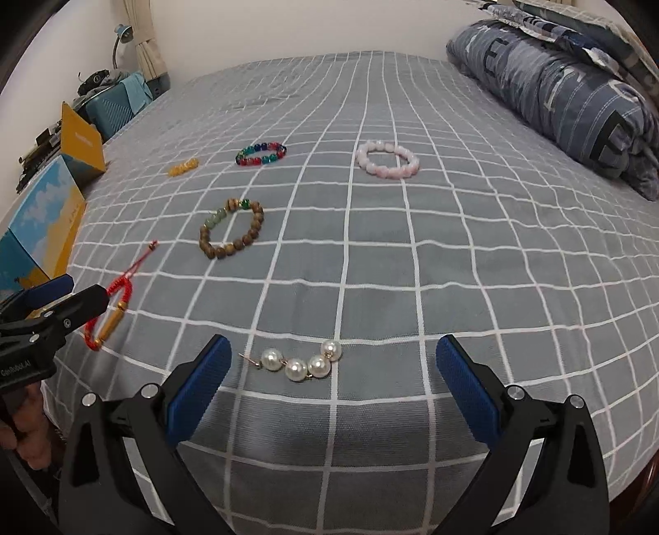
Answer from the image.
Input: How far is the spot at <269, 169> from me, looking through this camera, in mm?
Output: 255 mm
Input: How far does the spot at <328, 85> lie from the point of view of this shot, in mm?
Output: 599 mm
Input: What's the camera depth reading for the spot at <130, 265>, in mm?
Output: 180 mm
Input: How much farther than the spot at <415, 219> is the spot at <321, 106> from the camera, in mm?
Output: 258 mm
